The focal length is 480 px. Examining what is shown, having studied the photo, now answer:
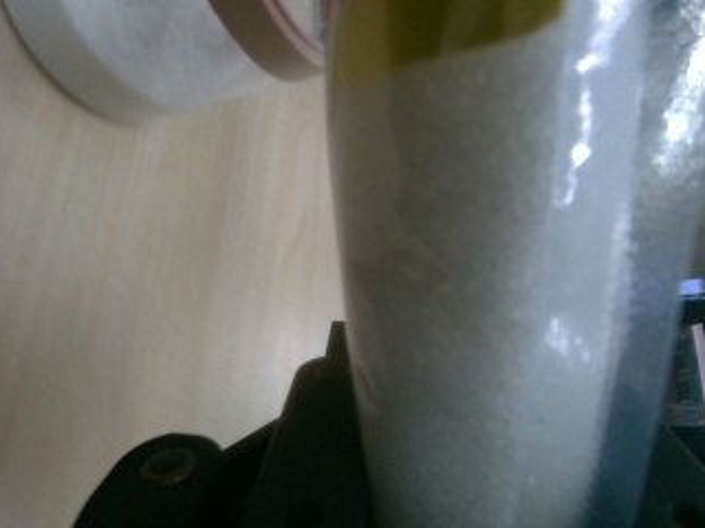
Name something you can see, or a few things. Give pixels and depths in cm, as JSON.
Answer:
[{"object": "jar", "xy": [148, 53], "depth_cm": 15.9}, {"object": "bag", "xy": [492, 273], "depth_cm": 5.2}]

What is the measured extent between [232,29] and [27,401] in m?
0.136

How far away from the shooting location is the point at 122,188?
200 mm

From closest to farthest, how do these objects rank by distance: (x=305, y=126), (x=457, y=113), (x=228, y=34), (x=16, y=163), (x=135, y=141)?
(x=457, y=113) → (x=228, y=34) → (x=16, y=163) → (x=135, y=141) → (x=305, y=126)

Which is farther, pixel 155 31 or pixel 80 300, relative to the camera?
pixel 80 300

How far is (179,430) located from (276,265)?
11.0cm

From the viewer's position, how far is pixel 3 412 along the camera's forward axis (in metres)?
0.158

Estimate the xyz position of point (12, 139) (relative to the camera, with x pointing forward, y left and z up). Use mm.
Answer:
(163, 111, 41)

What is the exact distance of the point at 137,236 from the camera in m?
0.206

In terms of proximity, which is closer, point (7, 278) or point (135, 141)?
point (7, 278)

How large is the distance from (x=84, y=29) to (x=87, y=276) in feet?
0.279

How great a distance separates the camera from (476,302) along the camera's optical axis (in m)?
0.053

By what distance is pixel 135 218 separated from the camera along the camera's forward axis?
205 millimetres

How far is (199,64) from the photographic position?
0.158 m

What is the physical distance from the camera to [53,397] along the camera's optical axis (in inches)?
6.78

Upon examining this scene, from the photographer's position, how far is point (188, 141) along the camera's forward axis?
23.4cm

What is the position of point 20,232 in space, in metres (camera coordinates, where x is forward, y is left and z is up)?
(0.165, 0.109, 0.011)

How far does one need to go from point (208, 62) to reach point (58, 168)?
6.9 cm
